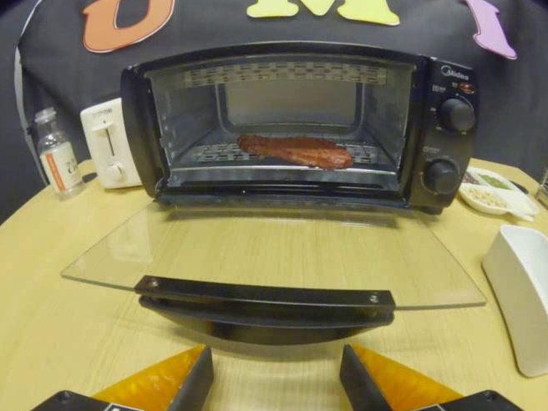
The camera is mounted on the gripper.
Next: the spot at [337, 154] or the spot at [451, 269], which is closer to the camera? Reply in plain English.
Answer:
The spot at [451, 269] is nearer the lens.
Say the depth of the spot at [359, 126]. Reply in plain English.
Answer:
40.3 cm.
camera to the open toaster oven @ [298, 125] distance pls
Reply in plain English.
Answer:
I'd estimate 42.2 cm.
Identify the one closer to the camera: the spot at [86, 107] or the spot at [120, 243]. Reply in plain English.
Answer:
Going with the spot at [120, 243].
